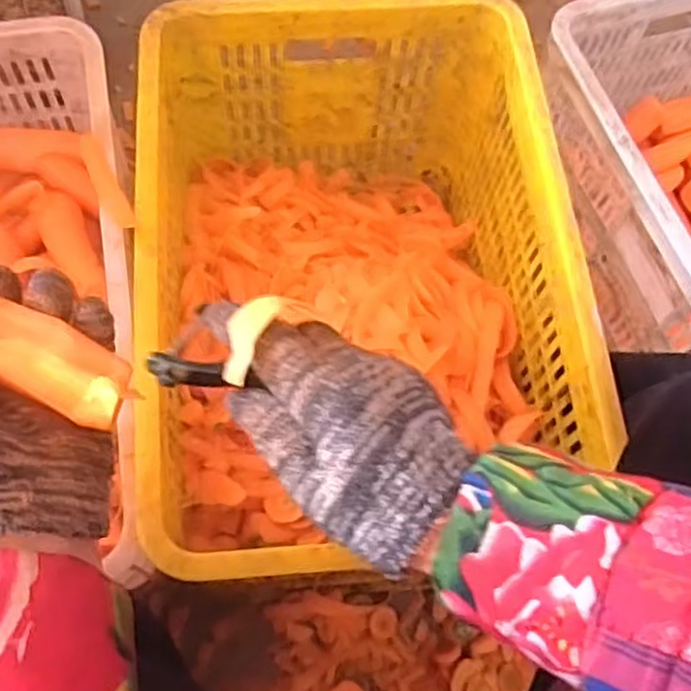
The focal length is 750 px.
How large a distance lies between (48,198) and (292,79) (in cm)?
28.2

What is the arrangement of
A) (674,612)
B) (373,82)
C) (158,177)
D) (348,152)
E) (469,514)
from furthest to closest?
(348,152), (373,82), (158,177), (469,514), (674,612)

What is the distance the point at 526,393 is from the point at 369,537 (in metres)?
0.454

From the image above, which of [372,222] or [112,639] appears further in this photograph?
[372,222]

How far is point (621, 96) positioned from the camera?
2.950ft

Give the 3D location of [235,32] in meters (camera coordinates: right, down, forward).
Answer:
(-0.108, -0.304, 0.732)

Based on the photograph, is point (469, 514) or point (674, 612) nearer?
point (674, 612)

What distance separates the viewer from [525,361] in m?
0.739

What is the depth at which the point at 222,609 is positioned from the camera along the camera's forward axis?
2.550 feet

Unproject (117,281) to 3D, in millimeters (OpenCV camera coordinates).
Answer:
(-186, -52, 606)

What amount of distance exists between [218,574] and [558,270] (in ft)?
1.216

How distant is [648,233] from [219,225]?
413 mm

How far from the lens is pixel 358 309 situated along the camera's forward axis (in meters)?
0.703

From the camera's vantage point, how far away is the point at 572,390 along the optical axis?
0.621 m

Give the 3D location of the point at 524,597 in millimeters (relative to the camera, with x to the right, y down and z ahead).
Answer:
(66, 94, 282)

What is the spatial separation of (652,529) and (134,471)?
0.373 metres

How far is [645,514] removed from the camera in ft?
0.933

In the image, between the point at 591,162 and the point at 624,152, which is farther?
the point at 591,162

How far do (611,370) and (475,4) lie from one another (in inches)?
15.39

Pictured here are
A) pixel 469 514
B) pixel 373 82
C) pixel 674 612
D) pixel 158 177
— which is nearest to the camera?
pixel 674 612

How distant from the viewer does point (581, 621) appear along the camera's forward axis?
27.4cm

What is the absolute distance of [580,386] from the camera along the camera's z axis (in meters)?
0.608

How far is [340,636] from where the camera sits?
30.29 inches
